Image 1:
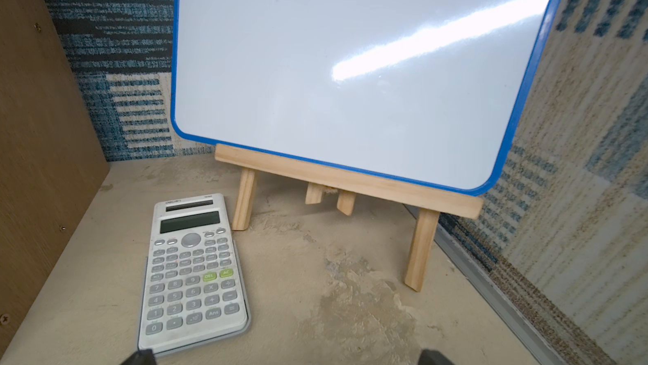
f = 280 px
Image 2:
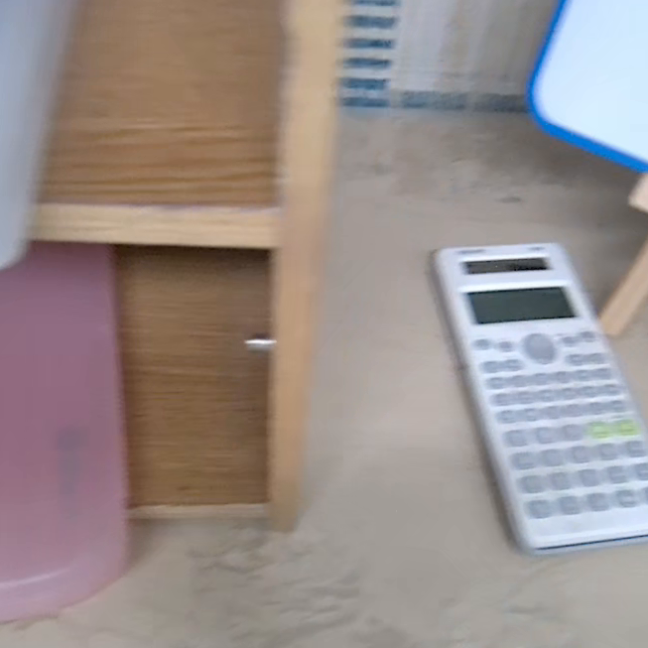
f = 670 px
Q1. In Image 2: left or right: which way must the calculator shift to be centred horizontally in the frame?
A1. left

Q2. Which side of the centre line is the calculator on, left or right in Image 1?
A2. left

